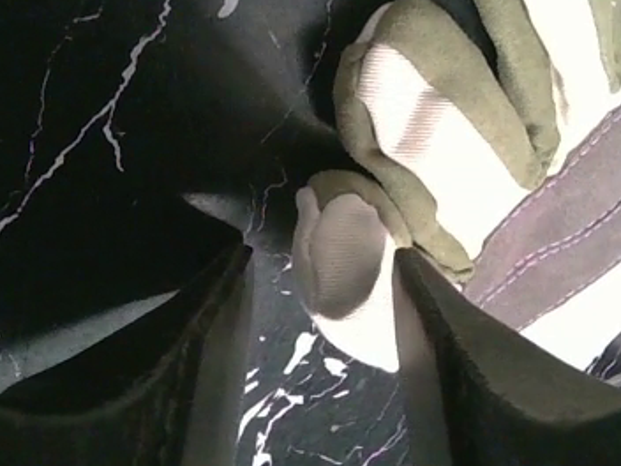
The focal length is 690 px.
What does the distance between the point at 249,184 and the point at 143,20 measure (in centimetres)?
4.4

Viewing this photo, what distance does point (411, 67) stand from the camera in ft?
0.427

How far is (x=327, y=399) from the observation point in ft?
0.703

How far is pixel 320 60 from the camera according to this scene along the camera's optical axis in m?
0.132

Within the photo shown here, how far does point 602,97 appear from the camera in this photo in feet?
0.582

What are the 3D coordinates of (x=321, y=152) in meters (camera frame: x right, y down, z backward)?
(0.003, -0.017, -0.148)

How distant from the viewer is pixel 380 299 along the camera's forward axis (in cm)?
14.7

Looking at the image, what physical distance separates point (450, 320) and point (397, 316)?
4.4 centimetres

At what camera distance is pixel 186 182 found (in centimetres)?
13.1

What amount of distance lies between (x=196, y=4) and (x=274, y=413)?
5.00 inches

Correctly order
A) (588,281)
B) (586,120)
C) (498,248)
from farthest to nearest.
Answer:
(588,281)
(498,248)
(586,120)

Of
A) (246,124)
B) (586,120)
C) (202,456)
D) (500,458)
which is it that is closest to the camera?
(500,458)

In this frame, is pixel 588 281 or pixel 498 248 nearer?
pixel 498 248

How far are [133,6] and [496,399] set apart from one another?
7.6cm

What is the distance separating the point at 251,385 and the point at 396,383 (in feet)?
0.226

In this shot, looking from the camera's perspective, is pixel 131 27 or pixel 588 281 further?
pixel 588 281

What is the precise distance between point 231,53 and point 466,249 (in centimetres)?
9.6

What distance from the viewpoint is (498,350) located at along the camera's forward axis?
8.9 centimetres

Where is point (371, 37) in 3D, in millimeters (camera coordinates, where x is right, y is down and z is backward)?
(11, -36, -125)

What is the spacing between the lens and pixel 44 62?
0.332 feet

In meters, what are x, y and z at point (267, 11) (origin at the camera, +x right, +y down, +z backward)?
(-0.008, -0.039, -0.118)

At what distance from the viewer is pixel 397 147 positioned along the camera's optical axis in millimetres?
141

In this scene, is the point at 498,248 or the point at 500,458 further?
the point at 498,248
